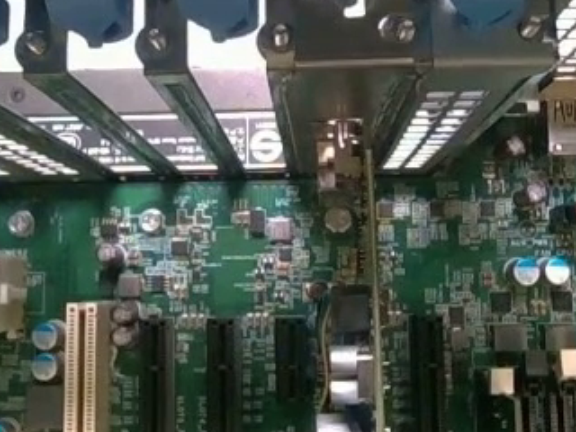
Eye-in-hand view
pixel 6,425 depth from viewpoint ... 0.214 m.
the motherboard at pixel 198,243 z-depth ... 0.222 m.
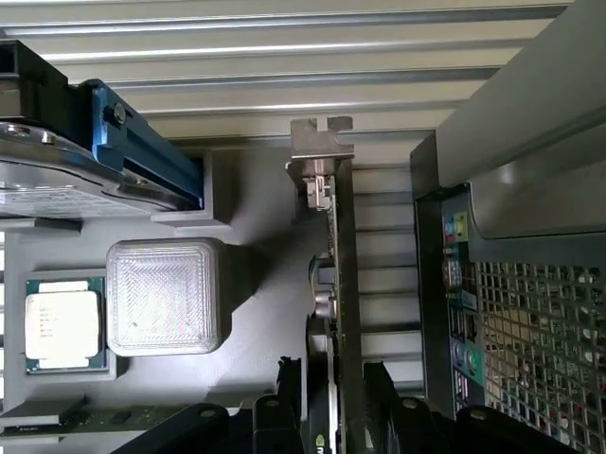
pixel 198,214 depth from viewpoint ... 0.190 m.
the metal bracket at pixel 323,143 z-depth ... 0.110 m.
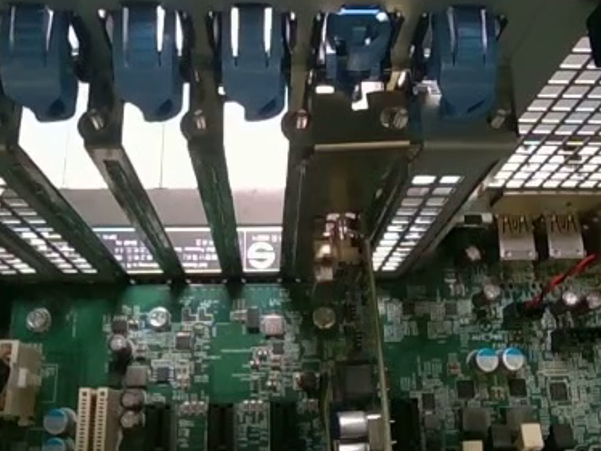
the motherboard at pixel 595,381 depth from viewpoint ... 0.223 m.
pixel 540,231 z-depth ... 0.227 m.
